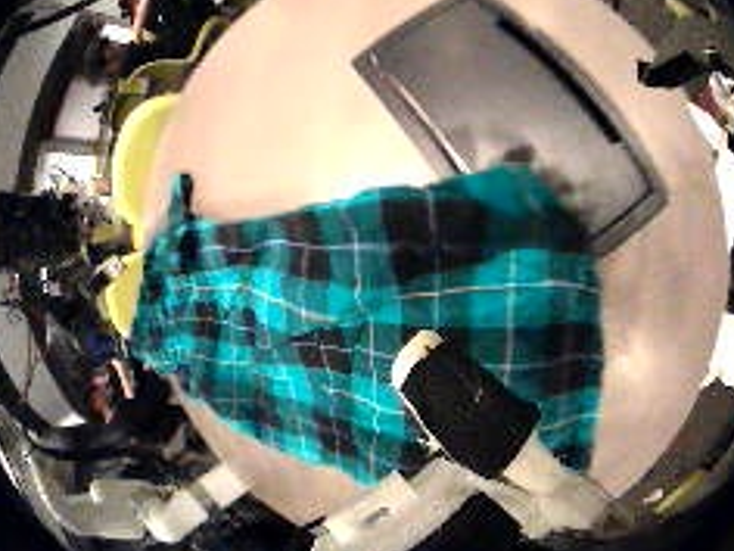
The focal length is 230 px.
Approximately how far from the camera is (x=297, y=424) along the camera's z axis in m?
0.209

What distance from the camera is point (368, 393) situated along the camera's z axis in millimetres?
167

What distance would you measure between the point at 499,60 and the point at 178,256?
1.123 feet

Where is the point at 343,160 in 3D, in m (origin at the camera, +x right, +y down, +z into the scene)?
(-0.018, -0.088, 0.167)

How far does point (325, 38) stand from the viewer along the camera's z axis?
0.159m

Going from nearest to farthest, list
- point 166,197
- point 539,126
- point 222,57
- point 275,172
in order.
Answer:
point 539,126, point 275,172, point 222,57, point 166,197

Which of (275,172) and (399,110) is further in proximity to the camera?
(275,172)

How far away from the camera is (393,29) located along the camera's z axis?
0.421 ft

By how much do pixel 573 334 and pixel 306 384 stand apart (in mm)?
201

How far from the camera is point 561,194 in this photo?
10.7 cm

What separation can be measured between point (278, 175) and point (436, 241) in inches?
6.28

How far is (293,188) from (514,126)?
17.7 cm

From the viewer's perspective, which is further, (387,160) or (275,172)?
(275,172)

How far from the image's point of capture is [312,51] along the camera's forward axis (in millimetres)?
167

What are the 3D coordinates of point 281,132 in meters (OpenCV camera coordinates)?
(-0.084, -0.135, 0.192)

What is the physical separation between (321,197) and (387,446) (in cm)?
20.0

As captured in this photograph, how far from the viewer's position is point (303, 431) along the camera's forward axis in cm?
20.7

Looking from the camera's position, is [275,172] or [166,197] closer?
[275,172]

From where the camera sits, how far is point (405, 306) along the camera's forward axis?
0.144m

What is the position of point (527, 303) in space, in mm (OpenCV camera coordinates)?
(87, 18, 113)

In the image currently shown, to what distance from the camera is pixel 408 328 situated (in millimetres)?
145

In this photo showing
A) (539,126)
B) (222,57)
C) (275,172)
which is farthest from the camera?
(222,57)

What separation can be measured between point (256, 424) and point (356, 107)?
12.97 inches
